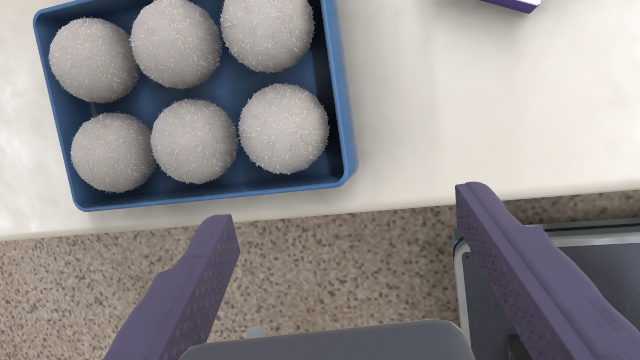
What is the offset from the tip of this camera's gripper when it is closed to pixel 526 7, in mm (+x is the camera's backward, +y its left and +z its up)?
(-126, -124, 126)

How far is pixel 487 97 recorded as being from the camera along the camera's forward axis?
0.327 meters

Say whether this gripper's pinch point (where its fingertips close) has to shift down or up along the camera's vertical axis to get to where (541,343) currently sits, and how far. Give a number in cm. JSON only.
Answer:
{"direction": "down", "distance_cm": 2.0}

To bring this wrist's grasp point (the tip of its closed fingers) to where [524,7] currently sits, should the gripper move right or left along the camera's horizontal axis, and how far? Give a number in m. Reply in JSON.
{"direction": "right", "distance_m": 0.124}

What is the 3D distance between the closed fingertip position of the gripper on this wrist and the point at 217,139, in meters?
0.188

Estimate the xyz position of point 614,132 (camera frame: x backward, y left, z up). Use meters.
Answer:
(-0.310, -0.200, 0.032)

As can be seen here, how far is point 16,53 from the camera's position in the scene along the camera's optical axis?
0.426 metres

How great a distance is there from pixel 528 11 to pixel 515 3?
0.055 feet

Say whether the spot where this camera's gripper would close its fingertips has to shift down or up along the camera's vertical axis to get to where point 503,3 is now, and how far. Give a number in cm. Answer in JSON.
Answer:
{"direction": "up", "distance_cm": 13.2}

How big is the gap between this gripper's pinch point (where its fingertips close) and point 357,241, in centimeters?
117.1

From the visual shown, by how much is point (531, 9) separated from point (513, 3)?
0.49 inches

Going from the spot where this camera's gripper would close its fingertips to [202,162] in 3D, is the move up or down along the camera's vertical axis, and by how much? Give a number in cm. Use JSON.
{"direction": "up", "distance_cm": 2.7}

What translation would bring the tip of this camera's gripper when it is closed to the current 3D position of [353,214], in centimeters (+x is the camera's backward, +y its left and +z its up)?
(-114.4, -8.8, -8.5)

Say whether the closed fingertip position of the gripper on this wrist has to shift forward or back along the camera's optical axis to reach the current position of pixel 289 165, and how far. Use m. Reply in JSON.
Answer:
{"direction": "forward", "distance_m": 0.149}

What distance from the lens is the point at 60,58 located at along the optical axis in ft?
1.096

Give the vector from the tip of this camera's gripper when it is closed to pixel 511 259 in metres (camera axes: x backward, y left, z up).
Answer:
(0.055, -0.039, -0.005)

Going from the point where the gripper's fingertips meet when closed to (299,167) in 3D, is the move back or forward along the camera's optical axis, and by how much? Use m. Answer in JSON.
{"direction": "forward", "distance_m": 0.155}

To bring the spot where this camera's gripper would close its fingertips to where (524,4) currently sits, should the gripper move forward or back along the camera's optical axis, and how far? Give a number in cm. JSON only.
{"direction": "forward", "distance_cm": 12.0}

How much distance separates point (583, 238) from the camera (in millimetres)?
962

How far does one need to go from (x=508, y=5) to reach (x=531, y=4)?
0.024 meters
